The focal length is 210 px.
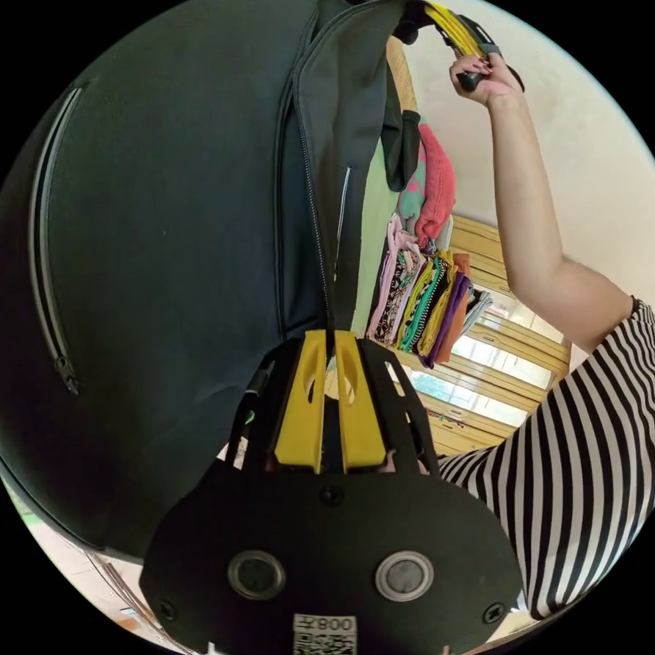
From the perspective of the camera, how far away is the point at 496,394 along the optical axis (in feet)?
3.445

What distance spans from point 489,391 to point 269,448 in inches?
60.52

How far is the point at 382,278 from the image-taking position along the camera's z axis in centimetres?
57.5

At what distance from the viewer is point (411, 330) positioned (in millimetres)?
575

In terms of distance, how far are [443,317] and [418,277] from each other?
0.141 metres

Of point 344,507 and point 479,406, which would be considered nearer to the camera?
point 344,507

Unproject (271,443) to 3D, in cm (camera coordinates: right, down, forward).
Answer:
(-2.0, 4.0, 6.3)

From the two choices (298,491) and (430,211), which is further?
(430,211)

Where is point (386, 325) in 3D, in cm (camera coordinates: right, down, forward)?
(17.6, -0.7, 59.8)

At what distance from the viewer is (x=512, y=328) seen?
0.972 meters

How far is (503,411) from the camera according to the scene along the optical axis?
103.3cm

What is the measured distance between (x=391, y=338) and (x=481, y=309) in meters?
0.594

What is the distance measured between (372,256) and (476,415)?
136.3 cm

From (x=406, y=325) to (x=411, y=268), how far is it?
0.551 feet

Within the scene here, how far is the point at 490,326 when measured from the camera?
103.2 cm

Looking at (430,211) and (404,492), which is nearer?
(404,492)

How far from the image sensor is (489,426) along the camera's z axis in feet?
3.529

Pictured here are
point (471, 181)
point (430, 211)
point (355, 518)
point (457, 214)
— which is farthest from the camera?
point (457, 214)

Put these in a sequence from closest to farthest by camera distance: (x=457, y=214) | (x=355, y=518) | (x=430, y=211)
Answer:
(x=355, y=518)
(x=430, y=211)
(x=457, y=214)

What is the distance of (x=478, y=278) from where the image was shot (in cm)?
101.8

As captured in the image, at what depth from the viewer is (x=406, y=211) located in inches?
20.78

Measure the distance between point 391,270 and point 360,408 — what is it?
1.780 ft

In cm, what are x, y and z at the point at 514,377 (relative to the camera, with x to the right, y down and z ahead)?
(123.6, 31.1, 99.2)
